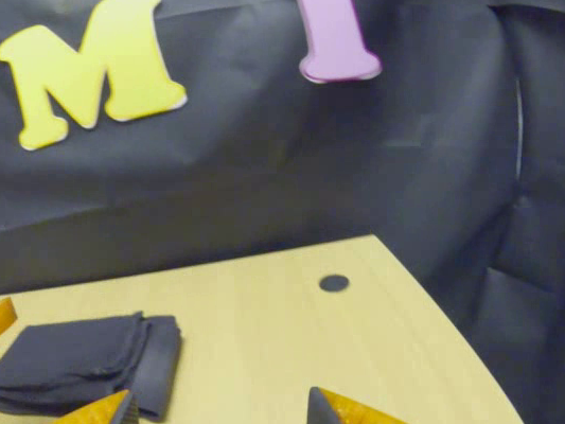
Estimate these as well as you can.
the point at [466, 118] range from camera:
707mm.
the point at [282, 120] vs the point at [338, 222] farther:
The point at [338, 222].
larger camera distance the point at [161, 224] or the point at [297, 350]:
The point at [161, 224].
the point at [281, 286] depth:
622mm.
